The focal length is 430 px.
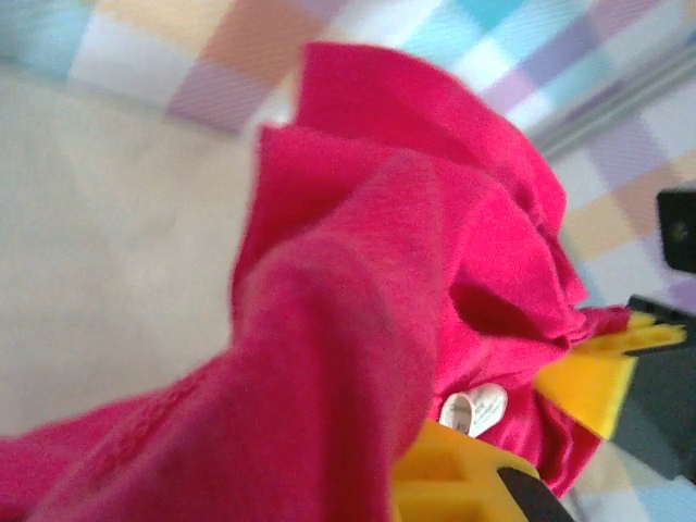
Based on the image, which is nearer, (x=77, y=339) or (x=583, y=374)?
(x=583, y=374)

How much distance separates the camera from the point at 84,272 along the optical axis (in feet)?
1.01

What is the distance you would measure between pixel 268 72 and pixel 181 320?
262 mm

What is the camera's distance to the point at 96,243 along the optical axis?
0.32 meters

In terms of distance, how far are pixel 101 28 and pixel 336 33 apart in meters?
0.21

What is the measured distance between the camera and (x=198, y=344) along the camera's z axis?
1.131 ft

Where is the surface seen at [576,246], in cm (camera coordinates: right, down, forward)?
(40.9, -2.8, 73.7)

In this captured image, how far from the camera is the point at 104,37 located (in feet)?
1.14

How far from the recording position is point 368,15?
408 millimetres

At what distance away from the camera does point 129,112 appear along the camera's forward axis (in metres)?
0.40

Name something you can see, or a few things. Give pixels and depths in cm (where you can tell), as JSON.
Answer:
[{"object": "small white tag", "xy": [474, 408], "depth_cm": 11.2}, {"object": "t-shirt", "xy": [402, 250]}]

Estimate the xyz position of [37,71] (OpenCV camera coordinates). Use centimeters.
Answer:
(-25.5, -16.0, 35.4)

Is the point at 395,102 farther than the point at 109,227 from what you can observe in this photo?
No

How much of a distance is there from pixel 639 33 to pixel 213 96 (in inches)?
21.90

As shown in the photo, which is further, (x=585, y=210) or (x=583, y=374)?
(x=585, y=210)

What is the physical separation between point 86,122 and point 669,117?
79.5 centimetres

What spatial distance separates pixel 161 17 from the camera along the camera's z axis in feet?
1.14

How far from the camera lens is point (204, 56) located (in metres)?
0.39
